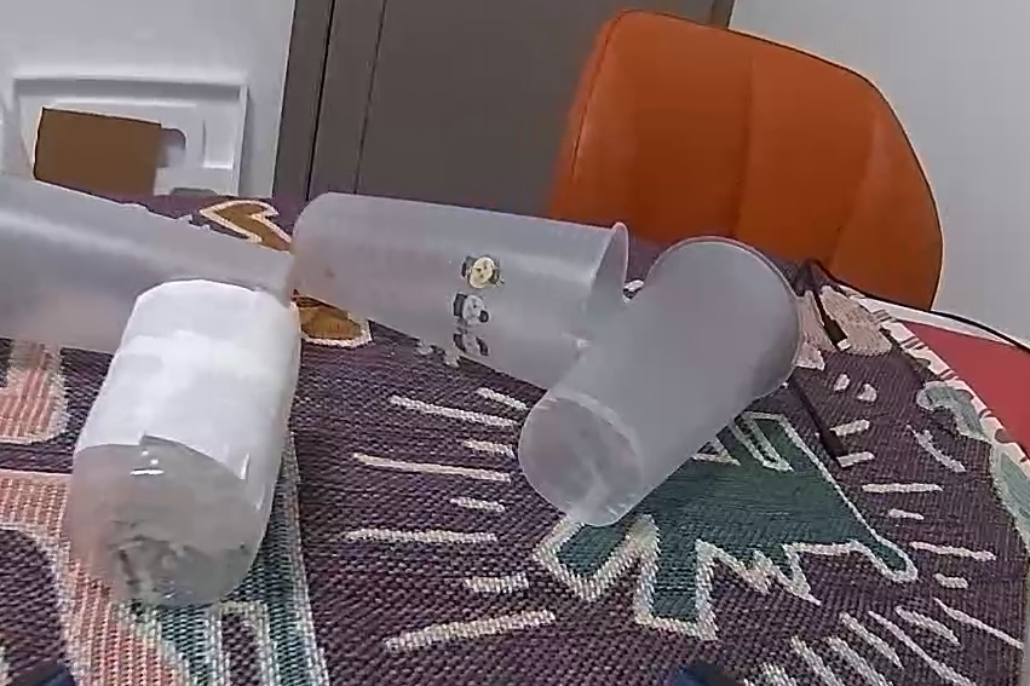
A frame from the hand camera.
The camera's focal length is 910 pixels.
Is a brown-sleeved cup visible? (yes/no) no
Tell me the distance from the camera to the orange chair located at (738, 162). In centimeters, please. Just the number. 83.2
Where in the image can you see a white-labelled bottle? (178, 436)
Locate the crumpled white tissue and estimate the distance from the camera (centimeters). no crumpled white tissue visible
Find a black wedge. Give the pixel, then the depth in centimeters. not in the image
